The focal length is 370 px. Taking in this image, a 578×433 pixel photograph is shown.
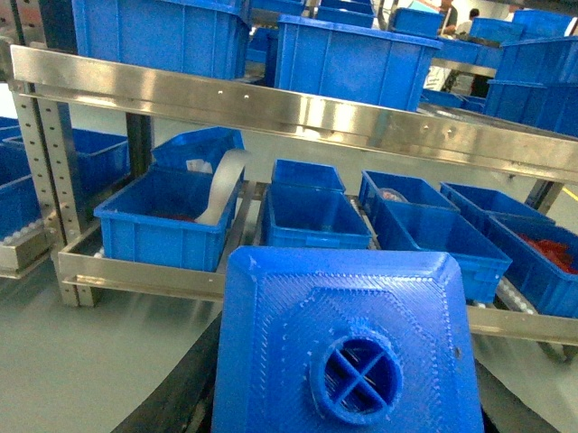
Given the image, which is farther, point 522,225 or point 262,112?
point 522,225

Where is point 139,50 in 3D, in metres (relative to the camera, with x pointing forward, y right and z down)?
(0.783, -0.339, -0.378)

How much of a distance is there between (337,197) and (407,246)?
1.430 feet

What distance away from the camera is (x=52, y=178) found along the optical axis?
1077 mm

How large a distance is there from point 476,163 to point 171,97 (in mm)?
718

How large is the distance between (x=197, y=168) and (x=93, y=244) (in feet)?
1.640

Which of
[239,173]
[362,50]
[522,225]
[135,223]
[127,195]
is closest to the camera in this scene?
[362,50]

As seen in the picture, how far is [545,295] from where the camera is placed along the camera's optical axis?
1.188 meters

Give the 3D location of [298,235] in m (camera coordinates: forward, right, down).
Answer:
(1.112, 0.005, 0.033)

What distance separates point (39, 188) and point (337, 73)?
93.0cm

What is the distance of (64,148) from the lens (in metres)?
1.029

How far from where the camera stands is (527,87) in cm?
143.1

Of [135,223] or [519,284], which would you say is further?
[519,284]

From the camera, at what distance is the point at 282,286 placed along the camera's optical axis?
6.4 cm

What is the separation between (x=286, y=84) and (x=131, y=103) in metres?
0.348

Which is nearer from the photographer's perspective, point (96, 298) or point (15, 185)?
point (15, 185)

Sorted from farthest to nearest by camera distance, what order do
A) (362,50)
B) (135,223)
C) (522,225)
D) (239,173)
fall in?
(522,225), (239,173), (135,223), (362,50)

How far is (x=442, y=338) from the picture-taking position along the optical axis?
0.212 feet

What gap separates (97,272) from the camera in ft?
3.537

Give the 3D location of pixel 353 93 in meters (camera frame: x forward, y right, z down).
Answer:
(0.825, 0.129, -0.300)

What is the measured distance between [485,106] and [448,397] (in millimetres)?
1932

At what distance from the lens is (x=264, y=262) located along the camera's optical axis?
0.065 metres

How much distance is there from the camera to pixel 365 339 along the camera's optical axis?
0.063 m
